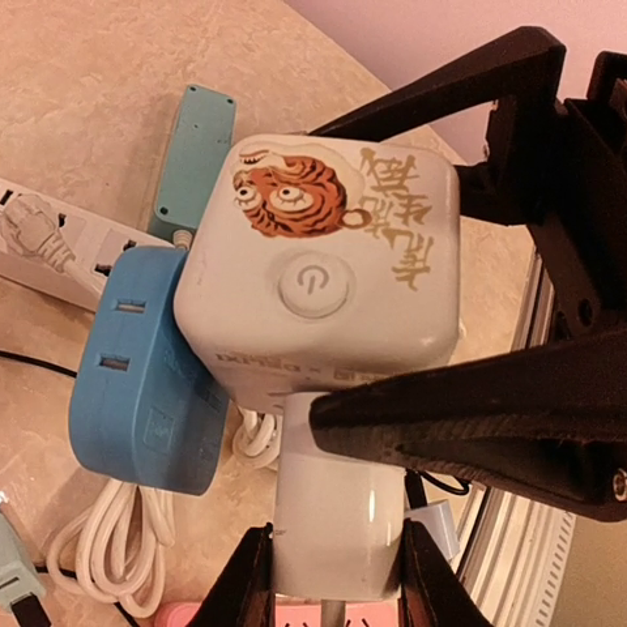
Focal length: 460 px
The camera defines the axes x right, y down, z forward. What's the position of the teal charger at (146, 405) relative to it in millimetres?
(-35, 18, 85)
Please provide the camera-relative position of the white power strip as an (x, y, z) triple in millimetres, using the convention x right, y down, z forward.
(-139, -44, 254)
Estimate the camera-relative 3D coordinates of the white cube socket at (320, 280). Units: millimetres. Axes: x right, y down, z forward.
(-1, -6, 84)
